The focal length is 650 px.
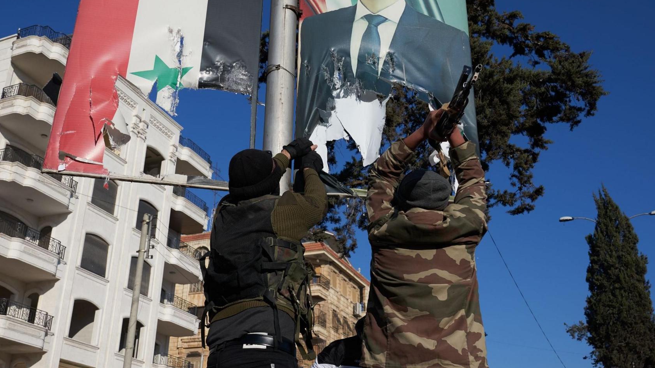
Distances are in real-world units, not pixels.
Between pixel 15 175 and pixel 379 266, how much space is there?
22494 mm

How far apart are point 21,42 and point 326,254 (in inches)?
1028

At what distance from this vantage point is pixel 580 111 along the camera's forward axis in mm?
11156

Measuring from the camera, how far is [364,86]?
5.18m

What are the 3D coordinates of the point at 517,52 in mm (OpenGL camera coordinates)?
(3318, 2306, -11544)

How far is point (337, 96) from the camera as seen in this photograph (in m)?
5.03

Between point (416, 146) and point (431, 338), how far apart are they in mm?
1188

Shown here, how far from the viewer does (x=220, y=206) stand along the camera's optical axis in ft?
11.1

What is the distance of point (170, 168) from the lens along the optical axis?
2889 cm

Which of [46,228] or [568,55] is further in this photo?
[46,228]

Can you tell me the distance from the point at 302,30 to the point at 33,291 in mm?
22445

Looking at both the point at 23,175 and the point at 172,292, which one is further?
the point at 172,292

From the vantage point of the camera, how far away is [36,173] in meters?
23.6

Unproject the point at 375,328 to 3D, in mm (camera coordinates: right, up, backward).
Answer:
(253, -764, -3467)

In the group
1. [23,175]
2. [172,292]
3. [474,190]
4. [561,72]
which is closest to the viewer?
[474,190]

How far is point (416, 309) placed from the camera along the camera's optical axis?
11.0ft

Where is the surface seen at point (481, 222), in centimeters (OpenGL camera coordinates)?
(82, -20, -350)

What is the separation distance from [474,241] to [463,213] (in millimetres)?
179

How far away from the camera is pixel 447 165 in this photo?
4.86 m

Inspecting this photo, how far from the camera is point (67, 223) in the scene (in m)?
25.2

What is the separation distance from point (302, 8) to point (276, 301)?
292cm

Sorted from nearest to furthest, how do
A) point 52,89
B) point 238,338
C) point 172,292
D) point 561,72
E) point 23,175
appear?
point 238,338
point 52,89
point 561,72
point 23,175
point 172,292

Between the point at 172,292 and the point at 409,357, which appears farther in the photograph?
the point at 172,292
